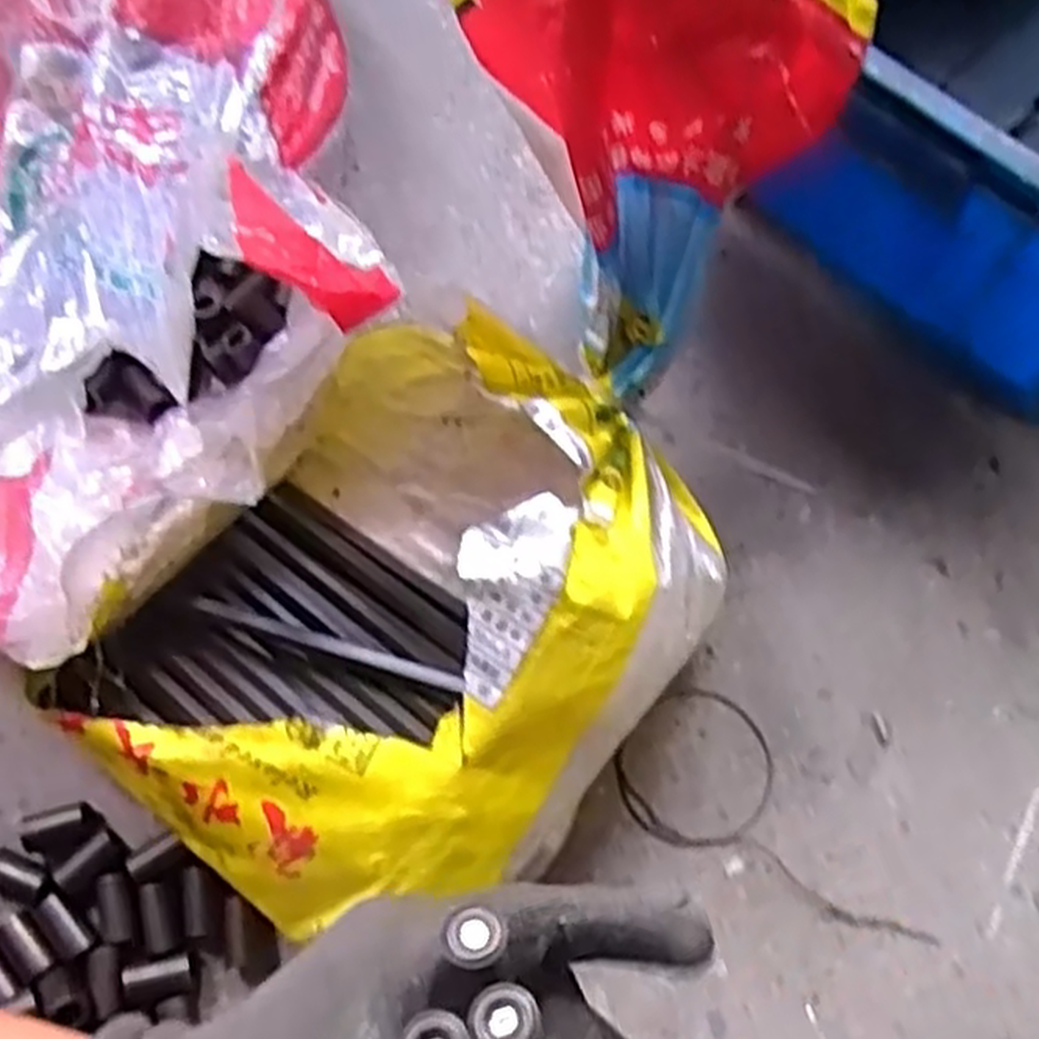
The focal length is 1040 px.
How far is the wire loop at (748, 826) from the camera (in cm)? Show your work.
Edges: (672, 686), (934, 945)
Physical size ≈ 17.3 cm
Size in the image = √((934 - 672)² + (945 - 686)²) = 368 px
Depth = focal length · physical size / size in the image = 1040 · 17.3 / 368 = 48.9 cm
